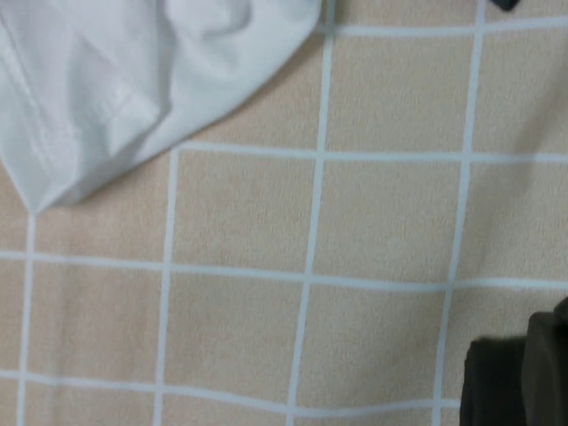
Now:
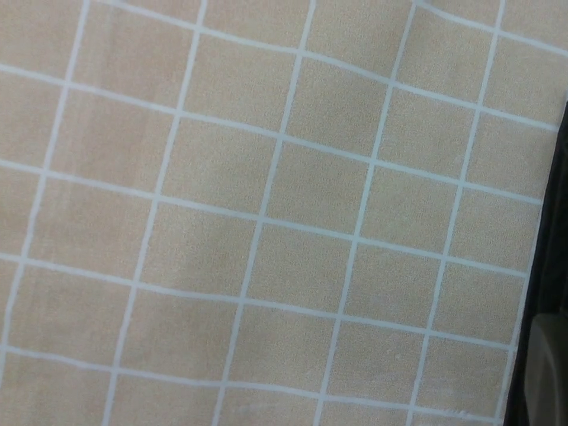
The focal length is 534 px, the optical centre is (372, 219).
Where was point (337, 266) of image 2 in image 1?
out of view
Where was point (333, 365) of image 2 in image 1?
out of view
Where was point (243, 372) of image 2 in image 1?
out of view
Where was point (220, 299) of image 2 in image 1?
out of view
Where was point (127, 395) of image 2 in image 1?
out of view
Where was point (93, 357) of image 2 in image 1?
out of view
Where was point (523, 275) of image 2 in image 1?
out of view
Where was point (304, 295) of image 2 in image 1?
out of view
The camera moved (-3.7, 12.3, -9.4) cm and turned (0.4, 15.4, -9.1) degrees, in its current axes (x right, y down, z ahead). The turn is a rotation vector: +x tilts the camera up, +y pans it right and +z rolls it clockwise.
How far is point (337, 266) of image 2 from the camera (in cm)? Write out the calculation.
Match in image 1: out of view, so can't triangulate
Depth: about 26.6 cm
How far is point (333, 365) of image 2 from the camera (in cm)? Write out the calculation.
Match in image 1: out of view, so can't triangulate
Depth: about 26.9 cm
